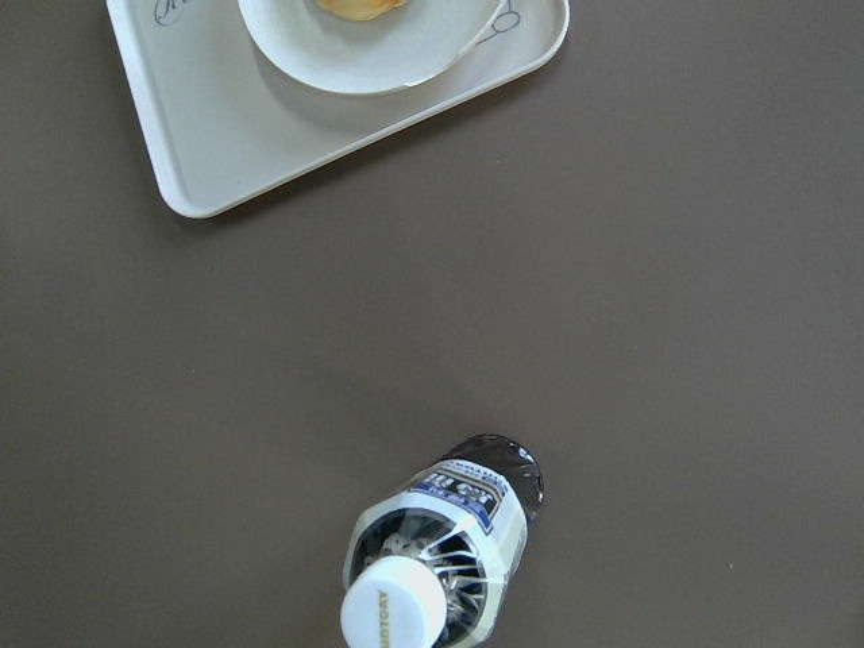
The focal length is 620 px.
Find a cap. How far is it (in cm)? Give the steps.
Pixel: (394, 606)
Endpoints: (343, 602), (446, 602)
Size in pixels = 446 − 343 = 103 px
Actual size ≈ 3.2 cm
Distance = focal length × actual size / size in pixels = 620 × 3.2 / 103 = 19.3 cm
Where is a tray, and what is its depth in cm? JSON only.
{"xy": [232, 128], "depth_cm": 45.2}
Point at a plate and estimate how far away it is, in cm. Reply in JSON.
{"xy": [392, 53], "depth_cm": 42.0}
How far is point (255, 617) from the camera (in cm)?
42.7
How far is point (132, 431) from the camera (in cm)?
46.0
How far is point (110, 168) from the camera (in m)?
0.48
